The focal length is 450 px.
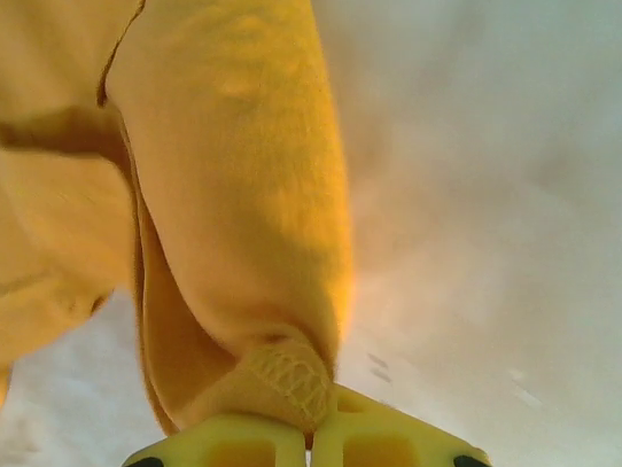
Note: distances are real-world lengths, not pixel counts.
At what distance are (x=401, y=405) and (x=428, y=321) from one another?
28mm

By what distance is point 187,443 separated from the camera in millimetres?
67

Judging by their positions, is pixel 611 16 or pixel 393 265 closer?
pixel 611 16

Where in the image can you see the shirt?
(232, 165)

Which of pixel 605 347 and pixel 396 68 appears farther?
pixel 396 68

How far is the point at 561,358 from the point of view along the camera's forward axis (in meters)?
0.113

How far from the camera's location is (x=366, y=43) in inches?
5.37

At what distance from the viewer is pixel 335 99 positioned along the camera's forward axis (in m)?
0.143

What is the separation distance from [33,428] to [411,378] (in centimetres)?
25.9

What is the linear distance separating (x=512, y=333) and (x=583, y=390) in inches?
0.80

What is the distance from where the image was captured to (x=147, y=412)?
0.681 feet

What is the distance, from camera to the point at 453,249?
0.126m

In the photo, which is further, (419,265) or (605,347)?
(419,265)

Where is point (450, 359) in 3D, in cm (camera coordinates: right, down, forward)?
(3.9, 3.6, 12.8)

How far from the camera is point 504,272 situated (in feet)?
0.390

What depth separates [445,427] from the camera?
13.0 cm

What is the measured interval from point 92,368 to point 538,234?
22.0 cm

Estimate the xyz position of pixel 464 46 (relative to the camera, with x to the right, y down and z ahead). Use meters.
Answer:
(0.041, -0.050, 0.121)
